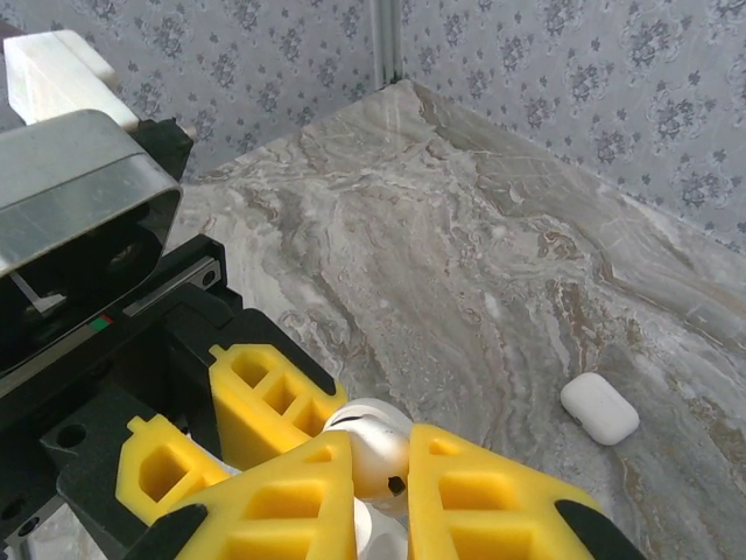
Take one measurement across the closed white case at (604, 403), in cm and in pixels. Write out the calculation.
True span ≈ 4.4 cm
Edge pixels: (581, 426), (617, 391)
Span in pixels = √((617 - 581)² + (426 - 391)²) = 50 px
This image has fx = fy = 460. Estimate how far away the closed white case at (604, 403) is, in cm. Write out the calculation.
Distance from the camera = focal length × true span / span in pixels = 460 × 4.4 / 50 = 40.5 cm
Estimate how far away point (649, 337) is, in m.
0.440
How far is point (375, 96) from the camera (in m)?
0.767
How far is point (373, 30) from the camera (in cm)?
77.6
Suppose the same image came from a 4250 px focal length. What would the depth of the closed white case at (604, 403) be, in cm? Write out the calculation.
Distance from the camera = focal length × true span / span in pixels = 4250 × 4.4 / 50 = 374.0 cm
